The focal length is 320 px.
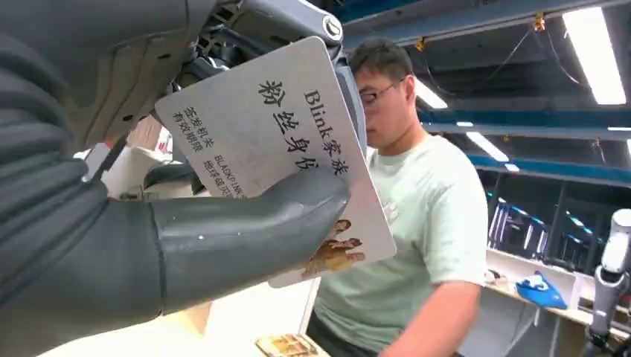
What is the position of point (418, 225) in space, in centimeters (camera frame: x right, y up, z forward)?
(22.4, -9.7, 69.5)

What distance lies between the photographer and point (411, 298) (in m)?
0.75

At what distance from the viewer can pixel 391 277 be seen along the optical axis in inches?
29.39

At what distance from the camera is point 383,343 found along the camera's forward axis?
30.62 inches

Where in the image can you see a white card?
(283, 120)

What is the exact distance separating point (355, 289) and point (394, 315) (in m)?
0.11

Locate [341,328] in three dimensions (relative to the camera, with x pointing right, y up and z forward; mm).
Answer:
(69, -374, 814)

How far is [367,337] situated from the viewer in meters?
0.79

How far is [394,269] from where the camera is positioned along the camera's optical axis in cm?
74.0

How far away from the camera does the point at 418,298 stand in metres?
0.75

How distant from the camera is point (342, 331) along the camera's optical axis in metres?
0.81

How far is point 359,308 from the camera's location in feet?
2.58
